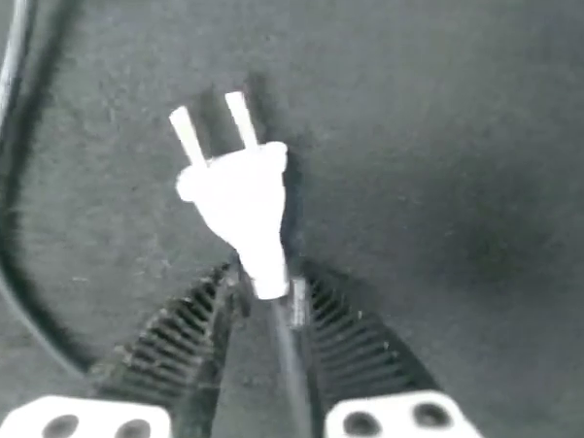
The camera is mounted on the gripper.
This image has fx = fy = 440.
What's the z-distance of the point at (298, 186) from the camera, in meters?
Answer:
Roughly 0.106m from the viewpoint.
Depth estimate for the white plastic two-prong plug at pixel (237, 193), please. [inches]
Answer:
The white plastic two-prong plug at pixel (237, 193) sits about 3.9in away.
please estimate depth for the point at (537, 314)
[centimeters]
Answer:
Close to 12.2cm.
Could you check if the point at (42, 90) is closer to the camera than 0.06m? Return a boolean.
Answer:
false
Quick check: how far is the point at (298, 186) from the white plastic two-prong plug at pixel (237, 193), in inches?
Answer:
Somewhere around 0.6in.
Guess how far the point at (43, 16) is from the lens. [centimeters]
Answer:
Estimated at 9.0cm.
